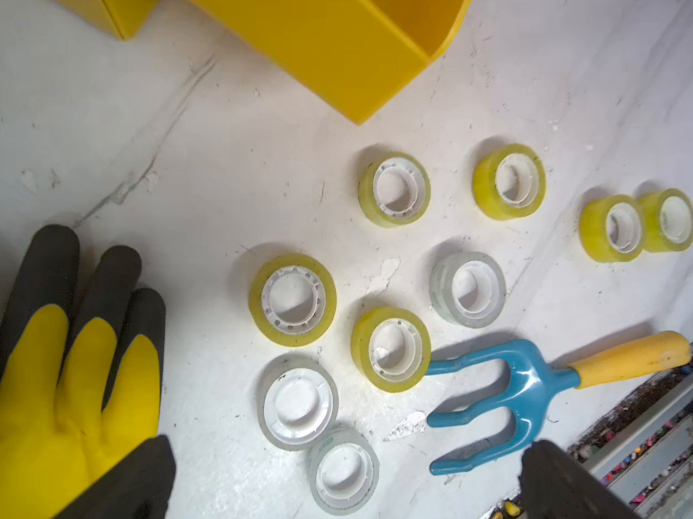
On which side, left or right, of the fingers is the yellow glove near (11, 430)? Left, I think.
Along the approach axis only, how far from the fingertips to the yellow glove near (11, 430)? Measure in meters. About 0.045 meters.
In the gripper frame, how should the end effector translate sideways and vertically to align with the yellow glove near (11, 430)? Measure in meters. To line the gripper up with the yellow glove near (11, 430) in its own frame, it should move 0.146 meters to the left and 0.046 meters down.
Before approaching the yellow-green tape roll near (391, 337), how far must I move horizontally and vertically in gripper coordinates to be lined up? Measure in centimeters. The in-plane displacement from the gripper axis to the yellow-green tape roll near (391, 337) amounts to 2.5 centimeters to the right and 6.5 centimeters down.
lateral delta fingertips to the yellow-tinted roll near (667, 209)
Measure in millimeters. For the yellow-tinted roll near (667, 209): 259 millimeters to the right.
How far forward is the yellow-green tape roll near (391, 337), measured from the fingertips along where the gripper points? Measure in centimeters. 12.6 centimeters in the pointing direction.
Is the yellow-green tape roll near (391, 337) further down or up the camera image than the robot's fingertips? In the camera image, the yellow-green tape roll near (391, 337) appears further up.
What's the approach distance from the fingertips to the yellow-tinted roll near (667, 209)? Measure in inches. 8.7 inches more.
